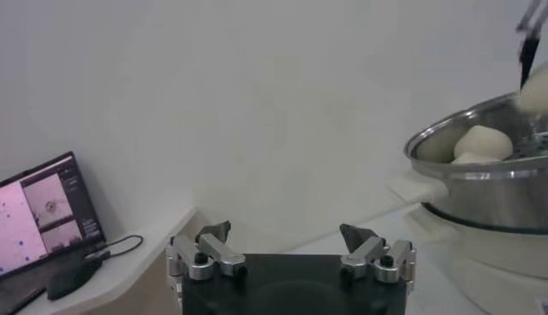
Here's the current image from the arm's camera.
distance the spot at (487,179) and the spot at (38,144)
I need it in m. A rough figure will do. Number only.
1.01
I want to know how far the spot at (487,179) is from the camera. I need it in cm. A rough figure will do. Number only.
27
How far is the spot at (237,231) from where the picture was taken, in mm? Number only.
767
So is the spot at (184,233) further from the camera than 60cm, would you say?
Yes.
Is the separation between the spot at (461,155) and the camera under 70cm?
Yes.
